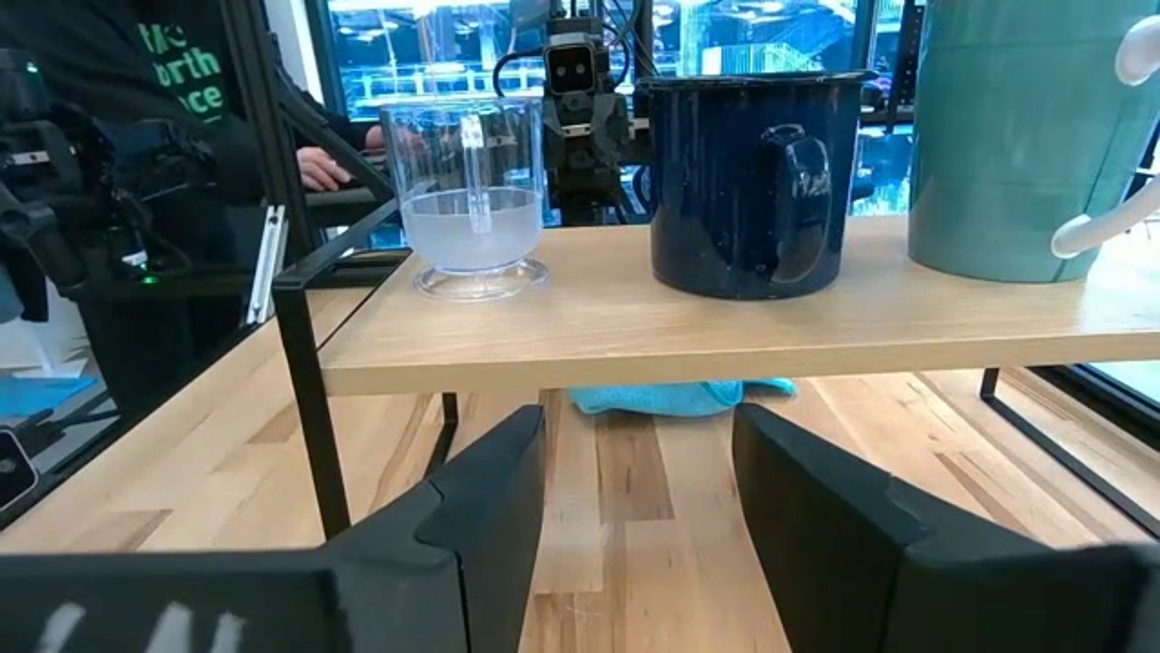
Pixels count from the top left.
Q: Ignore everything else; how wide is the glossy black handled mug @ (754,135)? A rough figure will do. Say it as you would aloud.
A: eighty-three millimetres
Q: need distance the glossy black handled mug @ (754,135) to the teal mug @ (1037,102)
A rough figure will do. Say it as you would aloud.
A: one hundred sixteen millimetres
